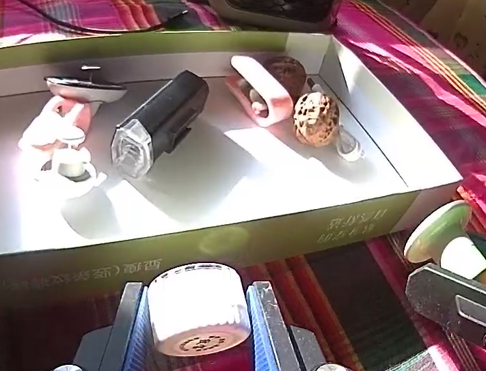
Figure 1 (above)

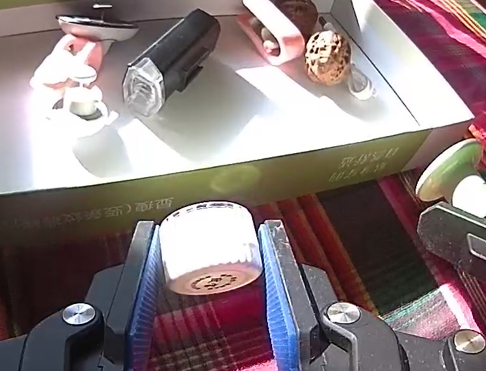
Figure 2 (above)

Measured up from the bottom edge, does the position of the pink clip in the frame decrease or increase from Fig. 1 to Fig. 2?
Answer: Increase
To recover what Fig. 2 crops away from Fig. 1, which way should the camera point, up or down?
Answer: Up
